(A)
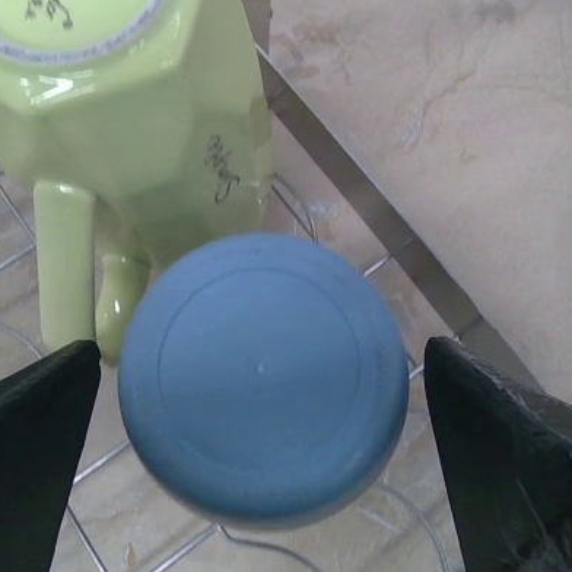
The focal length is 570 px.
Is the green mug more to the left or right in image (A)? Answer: Left
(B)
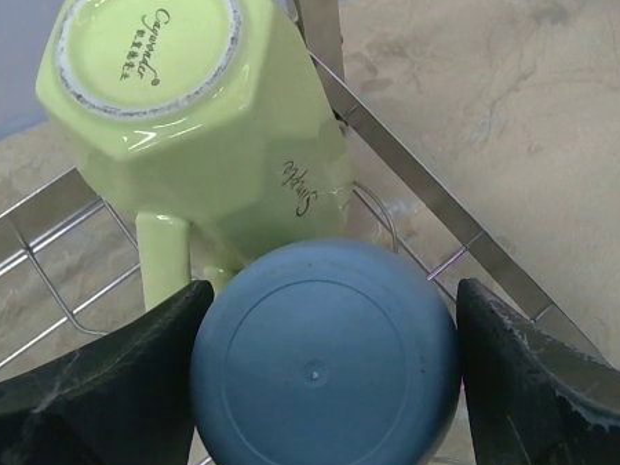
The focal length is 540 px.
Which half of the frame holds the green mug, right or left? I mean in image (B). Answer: Left
